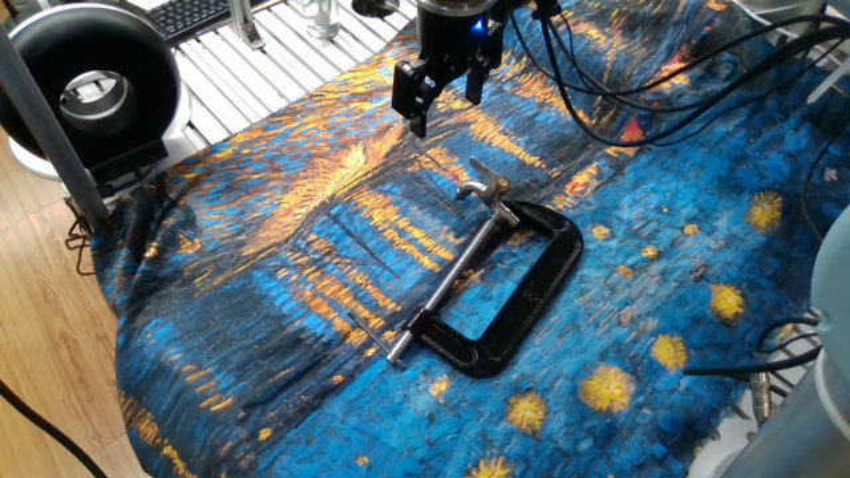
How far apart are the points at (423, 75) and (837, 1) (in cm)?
41.3
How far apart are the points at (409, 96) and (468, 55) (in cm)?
8.2
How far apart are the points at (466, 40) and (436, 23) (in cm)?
3.6
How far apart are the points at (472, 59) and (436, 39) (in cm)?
6.5
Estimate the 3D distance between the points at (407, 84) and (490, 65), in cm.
13.6
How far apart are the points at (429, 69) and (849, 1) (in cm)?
39.1
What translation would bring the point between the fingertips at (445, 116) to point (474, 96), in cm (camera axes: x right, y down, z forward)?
3.6, -2.6, 0.8
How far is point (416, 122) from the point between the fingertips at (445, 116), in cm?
5.8
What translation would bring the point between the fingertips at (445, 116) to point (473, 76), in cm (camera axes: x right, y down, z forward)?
3.4, -4.7, -0.8
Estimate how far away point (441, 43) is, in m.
0.634
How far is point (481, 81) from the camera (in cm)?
74.0
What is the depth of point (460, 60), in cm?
68.4
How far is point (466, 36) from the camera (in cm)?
62.8
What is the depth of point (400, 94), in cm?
68.2
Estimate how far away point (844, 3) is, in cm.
36.2
